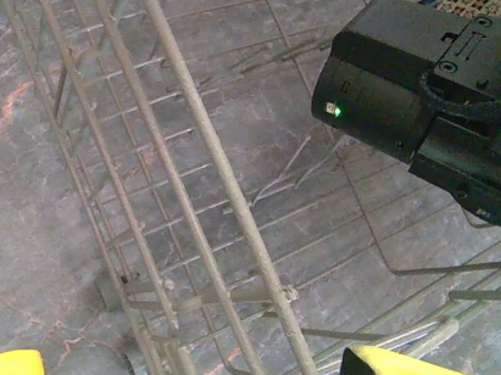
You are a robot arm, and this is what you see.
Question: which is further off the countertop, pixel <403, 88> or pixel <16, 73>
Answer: pixel <403, 88>

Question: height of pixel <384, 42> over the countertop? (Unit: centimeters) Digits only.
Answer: 21.0

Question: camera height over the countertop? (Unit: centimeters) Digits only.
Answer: 36.4

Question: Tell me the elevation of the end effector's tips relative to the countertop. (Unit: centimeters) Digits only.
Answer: 27.1

